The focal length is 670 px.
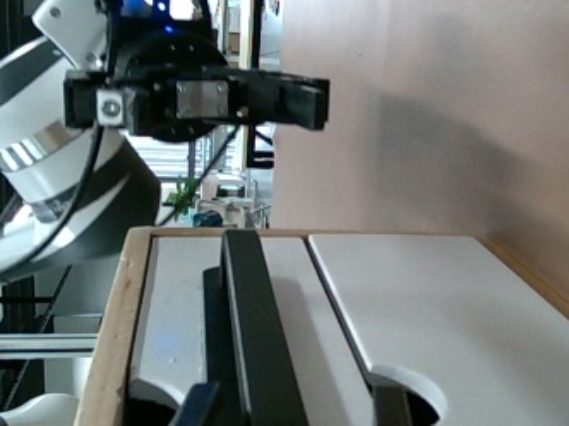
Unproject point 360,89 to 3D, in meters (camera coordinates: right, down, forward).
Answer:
(0.081, -0.131, 0.691)

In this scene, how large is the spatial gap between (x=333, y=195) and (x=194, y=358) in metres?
0.605

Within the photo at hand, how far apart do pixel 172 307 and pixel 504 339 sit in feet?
0.417

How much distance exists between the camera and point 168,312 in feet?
0.848

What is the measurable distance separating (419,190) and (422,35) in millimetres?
122

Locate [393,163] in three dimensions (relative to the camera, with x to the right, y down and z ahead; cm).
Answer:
(9.6, -4.4, 57.5)

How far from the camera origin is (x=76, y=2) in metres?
0.430

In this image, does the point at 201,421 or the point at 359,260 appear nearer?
the point at 201,421

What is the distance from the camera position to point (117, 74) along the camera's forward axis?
40.7cm

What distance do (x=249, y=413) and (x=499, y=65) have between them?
0.942ft

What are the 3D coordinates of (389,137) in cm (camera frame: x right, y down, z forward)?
(9.5, -6.8, 58.8)

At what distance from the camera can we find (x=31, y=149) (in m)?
0.491

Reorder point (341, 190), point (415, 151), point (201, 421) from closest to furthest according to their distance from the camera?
1. point (201, 421)
2. point (415, 151)
3. point (341, 190)

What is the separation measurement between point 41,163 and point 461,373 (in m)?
0.374

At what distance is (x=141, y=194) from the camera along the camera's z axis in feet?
1.765

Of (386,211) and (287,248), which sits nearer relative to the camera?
(287,248)

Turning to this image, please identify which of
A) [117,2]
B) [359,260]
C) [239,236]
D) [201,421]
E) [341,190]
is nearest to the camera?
[201,421]

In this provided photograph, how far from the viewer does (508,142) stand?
1.185 ft

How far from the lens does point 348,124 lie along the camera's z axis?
74.4 cm

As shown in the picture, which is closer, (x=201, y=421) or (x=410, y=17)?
(x=201, y=421)

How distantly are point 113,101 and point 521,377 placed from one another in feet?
0.933

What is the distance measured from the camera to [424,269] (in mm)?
311

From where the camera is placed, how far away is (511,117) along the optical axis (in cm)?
35.7
